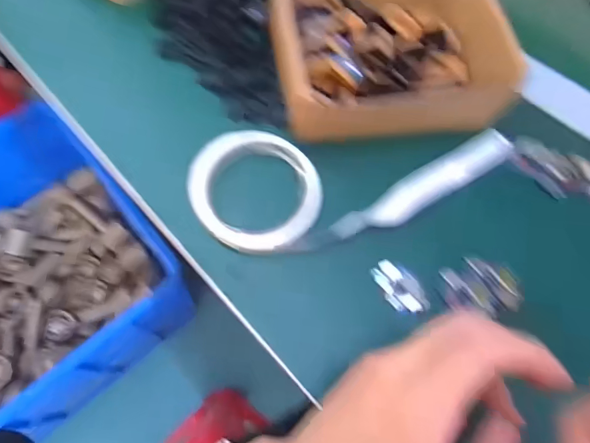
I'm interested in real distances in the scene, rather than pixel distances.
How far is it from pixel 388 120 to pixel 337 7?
10.6 centimetres

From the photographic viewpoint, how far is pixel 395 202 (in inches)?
12.63

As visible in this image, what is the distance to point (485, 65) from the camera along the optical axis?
342 millimetres

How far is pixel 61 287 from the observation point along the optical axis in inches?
35.28

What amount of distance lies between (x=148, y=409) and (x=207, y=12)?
0.830m

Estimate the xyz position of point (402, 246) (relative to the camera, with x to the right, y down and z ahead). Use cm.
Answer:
(7.5, 1.6, 32.5)

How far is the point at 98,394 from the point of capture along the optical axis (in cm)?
88.0

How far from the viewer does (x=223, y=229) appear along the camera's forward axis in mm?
302

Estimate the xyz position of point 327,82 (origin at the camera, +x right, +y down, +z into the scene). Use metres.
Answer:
(0.025, -0.116, 0.341)

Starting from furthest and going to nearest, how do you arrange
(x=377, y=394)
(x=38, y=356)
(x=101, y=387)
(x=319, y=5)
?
(x=101, y=387)
(x=38, y=356)
(x=319, y=5)
(x=377, y=394)

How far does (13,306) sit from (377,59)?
0.838 meters

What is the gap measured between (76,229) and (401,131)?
0.794 meters

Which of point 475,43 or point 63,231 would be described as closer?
point 475,43

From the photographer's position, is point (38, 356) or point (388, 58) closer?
point (388, 58)

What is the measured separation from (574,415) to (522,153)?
0.208 metres

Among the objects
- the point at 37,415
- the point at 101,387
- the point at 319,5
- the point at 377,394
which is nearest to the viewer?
the point at 377,394

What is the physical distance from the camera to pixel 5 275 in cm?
82.0

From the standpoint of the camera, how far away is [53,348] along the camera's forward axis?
0.825 meters

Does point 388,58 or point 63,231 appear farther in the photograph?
point 63,231

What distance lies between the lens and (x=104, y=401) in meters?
0.883

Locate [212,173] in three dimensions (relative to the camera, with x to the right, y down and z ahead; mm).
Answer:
(-65, -38, 314)

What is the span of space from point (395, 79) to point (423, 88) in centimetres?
2.3

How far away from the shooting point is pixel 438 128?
1.200ft
